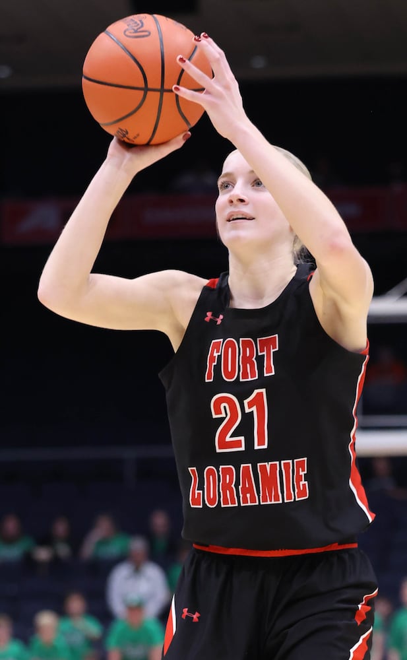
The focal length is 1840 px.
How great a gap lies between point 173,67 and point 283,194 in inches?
34.4

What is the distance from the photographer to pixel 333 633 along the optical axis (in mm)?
4246

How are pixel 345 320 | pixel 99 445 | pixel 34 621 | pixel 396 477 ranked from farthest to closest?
pixel 99 445 → pixel 396 477 → pixel 34 621 → pixel 345 320

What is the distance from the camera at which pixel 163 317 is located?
5082mm

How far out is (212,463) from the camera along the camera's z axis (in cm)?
461

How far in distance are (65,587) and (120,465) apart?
591 centimetres

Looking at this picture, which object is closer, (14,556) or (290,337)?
(290,337)

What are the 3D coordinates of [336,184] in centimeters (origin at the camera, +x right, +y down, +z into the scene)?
(189, -208, 2630)

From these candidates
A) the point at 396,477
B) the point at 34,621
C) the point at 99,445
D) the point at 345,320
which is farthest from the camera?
the point at 99,445

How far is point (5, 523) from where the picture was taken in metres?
20.9

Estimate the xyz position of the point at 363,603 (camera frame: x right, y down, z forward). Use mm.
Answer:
(385, 660, 4445)

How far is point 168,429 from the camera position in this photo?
2737 cm

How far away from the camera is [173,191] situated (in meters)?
26.6

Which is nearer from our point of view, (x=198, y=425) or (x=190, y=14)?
(x=198, y=425)

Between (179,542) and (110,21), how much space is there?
7983mm

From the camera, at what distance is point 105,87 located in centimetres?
484

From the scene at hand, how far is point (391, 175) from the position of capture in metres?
27.0

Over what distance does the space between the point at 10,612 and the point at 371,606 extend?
48.0 feet

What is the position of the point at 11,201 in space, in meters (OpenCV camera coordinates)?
(-2.75, -1.83, 26.33)

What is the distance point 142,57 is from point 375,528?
15308 mm

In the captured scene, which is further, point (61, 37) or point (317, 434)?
point (61, 37)

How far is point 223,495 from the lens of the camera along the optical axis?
4535 mm

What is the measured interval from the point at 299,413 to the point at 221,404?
0.74 ft
